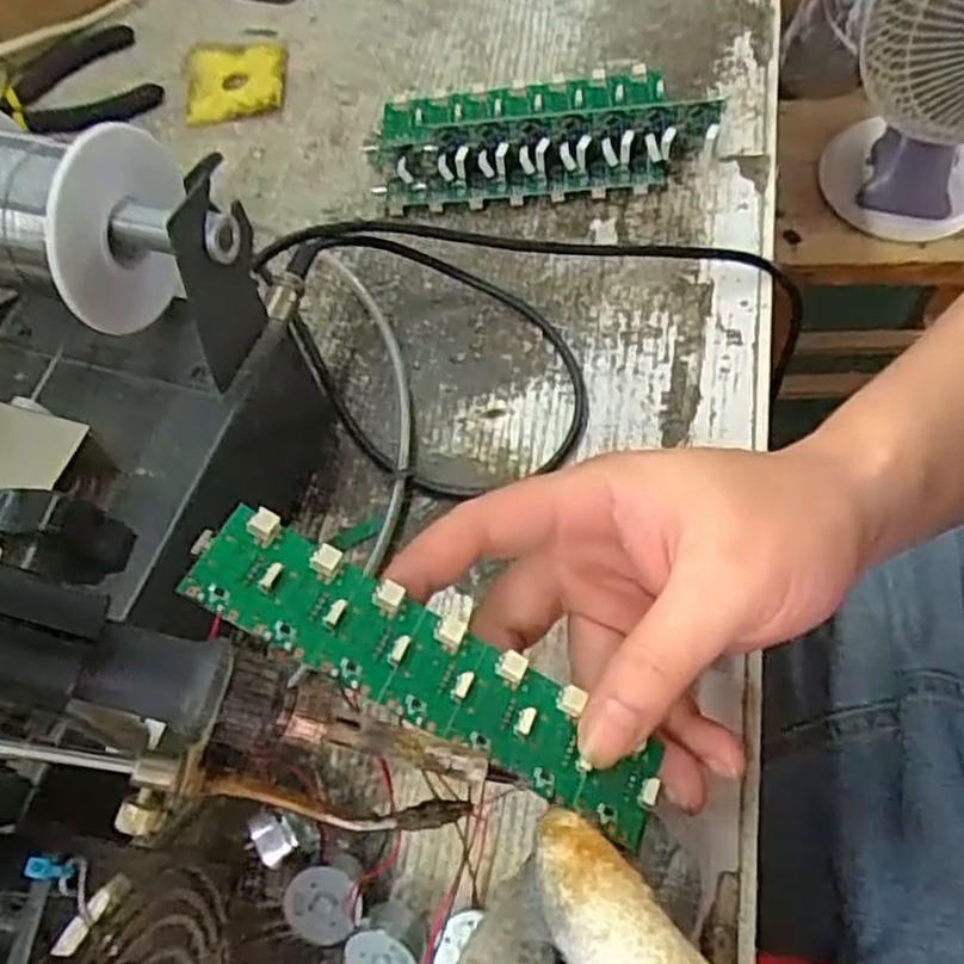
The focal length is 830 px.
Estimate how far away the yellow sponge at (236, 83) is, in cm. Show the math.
Edges: (187, 83), (285, 83)
True span ≈ 5.6 cm
Span in the image = 285 − 187 = 98 px
Depth = focal length × true span / span in the image = 830 × 5.6 / 98 = 47.4 cm
